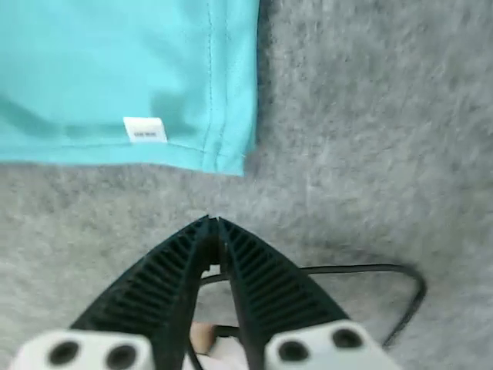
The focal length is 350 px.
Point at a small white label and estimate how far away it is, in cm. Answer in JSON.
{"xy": [144, 129], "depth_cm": 15.3}
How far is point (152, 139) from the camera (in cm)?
15.6
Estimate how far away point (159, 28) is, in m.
0.137
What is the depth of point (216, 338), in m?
0.220
